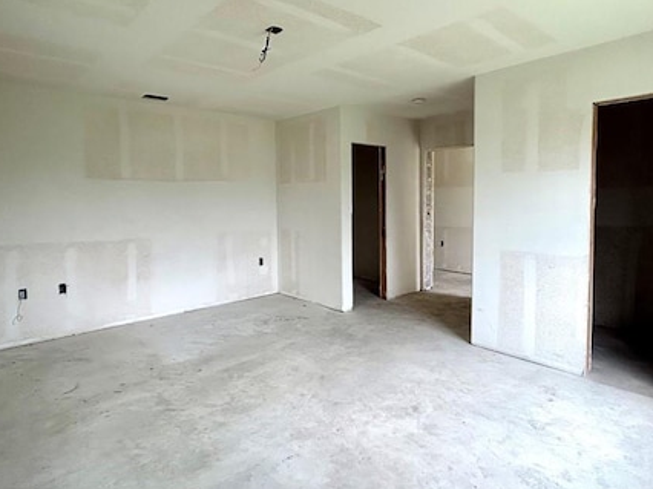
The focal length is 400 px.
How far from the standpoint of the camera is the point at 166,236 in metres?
4.81

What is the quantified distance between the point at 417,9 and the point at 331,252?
3.22 meters

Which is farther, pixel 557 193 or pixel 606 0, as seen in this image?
pixel 557 193

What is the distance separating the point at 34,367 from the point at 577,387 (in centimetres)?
437

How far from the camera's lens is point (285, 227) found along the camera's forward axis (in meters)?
5.72

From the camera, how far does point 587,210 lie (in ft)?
10.1

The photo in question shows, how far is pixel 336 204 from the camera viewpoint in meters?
4.89

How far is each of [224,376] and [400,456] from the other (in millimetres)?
1572

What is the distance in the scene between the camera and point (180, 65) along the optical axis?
3.17 m

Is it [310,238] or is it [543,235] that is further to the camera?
[310,238]

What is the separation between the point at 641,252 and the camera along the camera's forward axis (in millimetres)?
4244

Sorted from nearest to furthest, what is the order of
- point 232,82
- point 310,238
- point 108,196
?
point 232,82, point 108,196, point 310,238

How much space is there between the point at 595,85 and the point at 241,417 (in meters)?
3.47

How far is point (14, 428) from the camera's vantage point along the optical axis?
2.55 m

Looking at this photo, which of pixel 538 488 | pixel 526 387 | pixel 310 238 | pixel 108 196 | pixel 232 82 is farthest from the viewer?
pixel 310 238

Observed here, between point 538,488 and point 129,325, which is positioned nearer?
point 538,488

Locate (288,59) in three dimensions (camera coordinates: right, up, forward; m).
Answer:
(-0.30, 1.48, 3.03)

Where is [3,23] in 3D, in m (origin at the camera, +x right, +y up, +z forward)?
(-2.03, 1.40, 2.37)

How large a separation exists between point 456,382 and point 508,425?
0.59 m

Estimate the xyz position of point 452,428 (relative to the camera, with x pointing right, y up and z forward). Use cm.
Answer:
(77, -111, 253)

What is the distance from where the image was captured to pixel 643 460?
225cm

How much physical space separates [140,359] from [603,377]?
3837 millimetres

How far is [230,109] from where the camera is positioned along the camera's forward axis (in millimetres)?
4894
